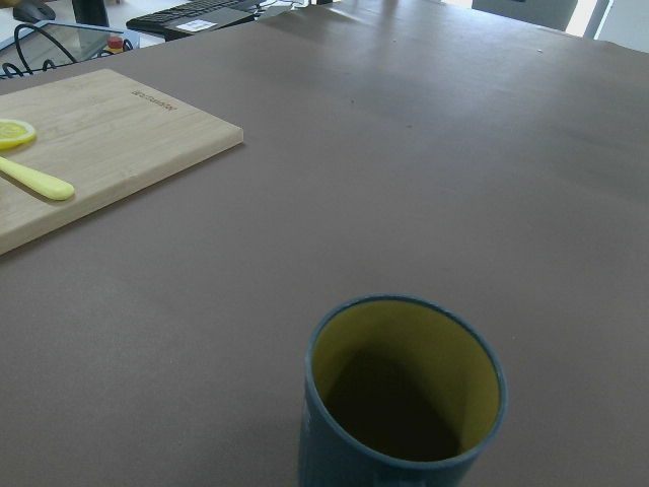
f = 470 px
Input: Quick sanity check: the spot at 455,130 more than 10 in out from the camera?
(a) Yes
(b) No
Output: a
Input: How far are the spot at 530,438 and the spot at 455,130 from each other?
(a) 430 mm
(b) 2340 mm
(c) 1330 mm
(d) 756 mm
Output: a
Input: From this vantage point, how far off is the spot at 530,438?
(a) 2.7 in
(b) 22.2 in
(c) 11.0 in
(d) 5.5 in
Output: c
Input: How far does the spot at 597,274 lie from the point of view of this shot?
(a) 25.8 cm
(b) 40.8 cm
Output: b
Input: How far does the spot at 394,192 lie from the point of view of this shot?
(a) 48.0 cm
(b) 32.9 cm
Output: a
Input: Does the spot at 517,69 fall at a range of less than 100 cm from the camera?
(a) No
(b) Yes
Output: b
